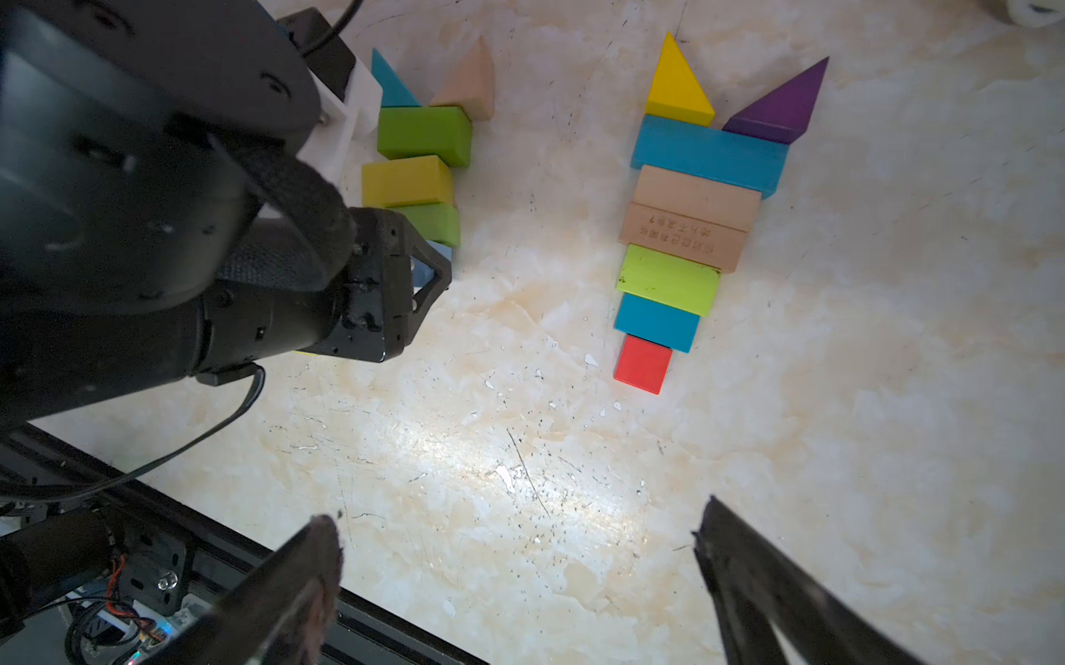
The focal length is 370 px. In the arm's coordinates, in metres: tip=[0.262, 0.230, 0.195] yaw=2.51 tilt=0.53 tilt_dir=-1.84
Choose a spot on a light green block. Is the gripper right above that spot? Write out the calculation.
Light green block: pixel (671, 280)
Where the gripper would land: (573, 405)
Error right in the image ≈ 0.064 m
Error up in the image ≈ 0.082 m
Image right, in the arm's axes = (cos(yaw), sin(yaw)) = (cos(2.51), sin(2.51)) = (-0.807, 0.590)
Image up, in the arm's axes = (-sin(yaw), cos(yaw)) = (-0.590, -0.807)
Move = error right × image right + error up × image up = 0.064 × (-0.807, 0.590) + 0.082 × (-0.590, -0.807) = (-0.100, -0.028) m
New position = tip + move = (0.262, 0.230) + (-0.100, -0.028) = (0.162, 0.202) m
Length of the move = √((-0.100)² + (-0.028)²) = 0.104 m
Lined up (within 0.02 m)? 0.104 ≥ 0.02, so no
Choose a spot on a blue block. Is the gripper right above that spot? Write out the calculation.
Blue block: pixel (719, 155)
Where the gripper would land: (573, 405)
Error right in the image ≈ 0.093 m
Error up in the image ≈ 0.155 m
Image right, in the arm's axes = (cos(yaw), sin(yaw)) = (cos(2.51), sin(2.51)) = (-0.807, 0.590)
Image up, in the arm's axes = (-sin(yaw), cos(yaw)) = (-0.590, -0.807)
Move = error right × image right + error up × image up = 0.093 × (-0.807, 0.590) + 0.155 × (-0.590, -0.807) = (-0.167, -0.070) m
New position = tip + move = (0.262, 0.230) + (-0.167, -0.070) = (0.095, 0.160) m
Length of the move = √((-0.167)² + (-0.070)²) = 0.181 m
Lined up (within 0.02 m)? 0.181 ≥ 0.02, so no
